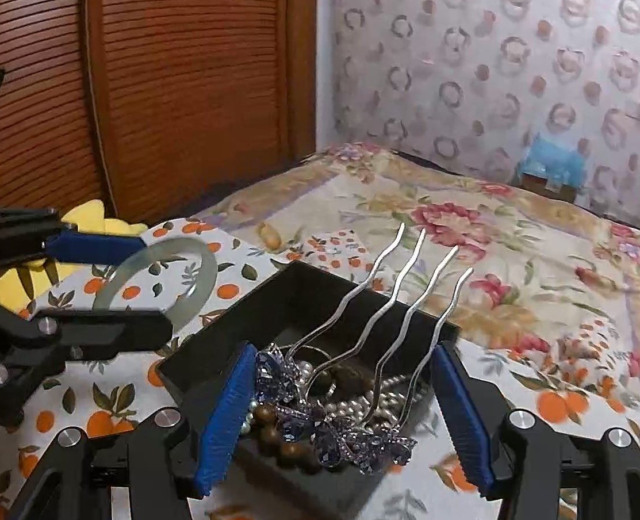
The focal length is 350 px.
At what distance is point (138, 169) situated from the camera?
0.86m

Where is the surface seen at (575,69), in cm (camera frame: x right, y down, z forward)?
(128.8, -98.6, 126.3)

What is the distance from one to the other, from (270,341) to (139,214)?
83.0cm

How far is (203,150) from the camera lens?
1.03 metres

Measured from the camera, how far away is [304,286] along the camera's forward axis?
255 mm

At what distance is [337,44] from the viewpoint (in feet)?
6.41

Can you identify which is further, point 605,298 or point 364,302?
point 605,298

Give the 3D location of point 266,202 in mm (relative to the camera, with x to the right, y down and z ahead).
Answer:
(-152, -162, 984)

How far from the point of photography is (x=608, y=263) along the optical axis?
801mm

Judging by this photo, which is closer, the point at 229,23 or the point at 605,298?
the point at 605,298

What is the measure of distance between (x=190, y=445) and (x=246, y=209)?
91.0cm

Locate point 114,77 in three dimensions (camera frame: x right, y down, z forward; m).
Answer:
(-0.525, -0.452, 0.694)

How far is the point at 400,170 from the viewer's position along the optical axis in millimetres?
1303

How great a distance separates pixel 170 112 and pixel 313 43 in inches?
55.89

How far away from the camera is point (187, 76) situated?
0.88m

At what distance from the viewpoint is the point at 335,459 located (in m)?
0.11

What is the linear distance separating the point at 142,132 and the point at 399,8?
5.375 feet

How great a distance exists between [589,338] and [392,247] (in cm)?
46.8

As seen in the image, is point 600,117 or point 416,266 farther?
point 600,117

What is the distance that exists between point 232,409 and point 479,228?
3.354ft

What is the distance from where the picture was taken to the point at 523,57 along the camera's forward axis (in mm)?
1402

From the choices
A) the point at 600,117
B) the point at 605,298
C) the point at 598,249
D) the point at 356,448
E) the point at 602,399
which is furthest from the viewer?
the point at 600,117

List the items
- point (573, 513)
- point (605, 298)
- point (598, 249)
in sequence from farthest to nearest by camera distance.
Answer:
1. point (598, 249)
2. point (605, 298)
3. point (573, 513)
